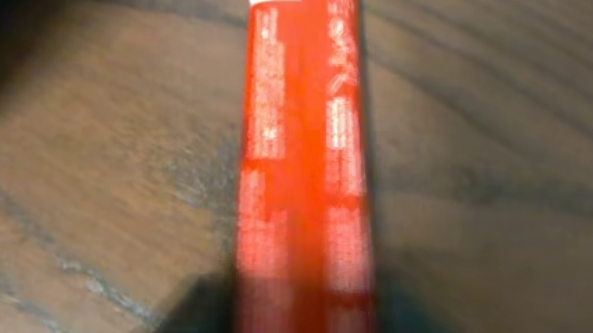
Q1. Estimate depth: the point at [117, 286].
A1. 4.0 inches.

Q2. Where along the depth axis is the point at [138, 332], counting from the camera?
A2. 3.9 inches.

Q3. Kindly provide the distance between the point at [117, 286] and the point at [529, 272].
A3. 3.8 inches.

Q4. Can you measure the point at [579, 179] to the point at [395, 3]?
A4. 2.7 inches.

